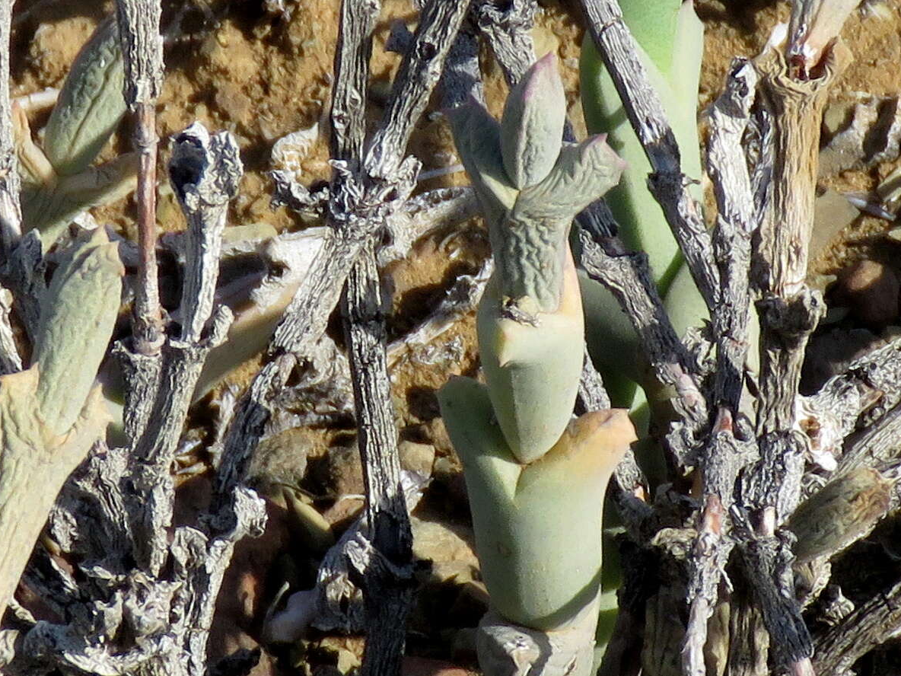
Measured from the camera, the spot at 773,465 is 23 centimetres away.
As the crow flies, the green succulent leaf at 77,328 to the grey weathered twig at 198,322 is 2 centimetres.
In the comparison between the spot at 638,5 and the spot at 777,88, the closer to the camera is the spot at 777,88.
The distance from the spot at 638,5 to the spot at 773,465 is 7 centimetres.
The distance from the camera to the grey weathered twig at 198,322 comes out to 21 centimetres.
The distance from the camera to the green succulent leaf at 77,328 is 19 centimetres.
